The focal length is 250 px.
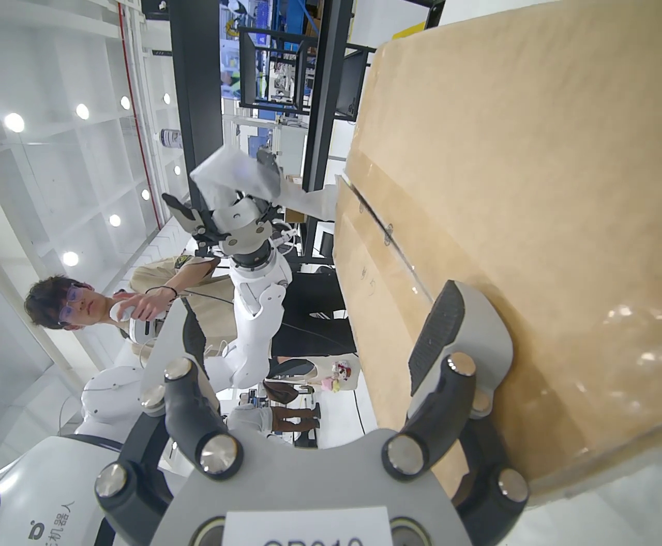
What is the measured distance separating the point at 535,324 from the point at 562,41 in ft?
0.29

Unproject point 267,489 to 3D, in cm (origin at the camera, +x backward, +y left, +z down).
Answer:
(-5.2, 1.1, 4.5)

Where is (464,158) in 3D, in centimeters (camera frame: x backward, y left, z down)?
(-10.3, -6.2, -5.0)

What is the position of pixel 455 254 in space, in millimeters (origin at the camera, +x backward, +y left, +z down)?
(-108, -59, -9)

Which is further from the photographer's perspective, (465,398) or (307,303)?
(307,303)

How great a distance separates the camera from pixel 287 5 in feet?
8.29

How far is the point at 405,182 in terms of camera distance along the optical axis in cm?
15.2

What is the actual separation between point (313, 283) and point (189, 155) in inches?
25.13

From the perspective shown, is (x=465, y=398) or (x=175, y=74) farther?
(x=175, y=74)

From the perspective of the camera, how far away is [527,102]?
7.3cm

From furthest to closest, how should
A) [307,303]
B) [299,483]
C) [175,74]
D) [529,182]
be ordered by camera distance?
[307,303] > [175,74] > [529,182] > [299,483]

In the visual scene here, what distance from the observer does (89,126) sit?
3.66 meters

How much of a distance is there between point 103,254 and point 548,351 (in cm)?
585.1

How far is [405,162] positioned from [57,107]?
526.9 cm

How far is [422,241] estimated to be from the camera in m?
0.13

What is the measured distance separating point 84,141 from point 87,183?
64.1 centimetres

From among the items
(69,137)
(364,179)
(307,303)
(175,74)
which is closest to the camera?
(364,179)

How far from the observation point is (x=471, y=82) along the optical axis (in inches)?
3.84

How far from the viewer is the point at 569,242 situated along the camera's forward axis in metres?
0.06

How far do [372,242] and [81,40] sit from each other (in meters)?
5.78

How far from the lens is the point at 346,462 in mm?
55

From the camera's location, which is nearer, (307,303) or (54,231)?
(307,303)

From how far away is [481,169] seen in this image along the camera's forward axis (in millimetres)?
94
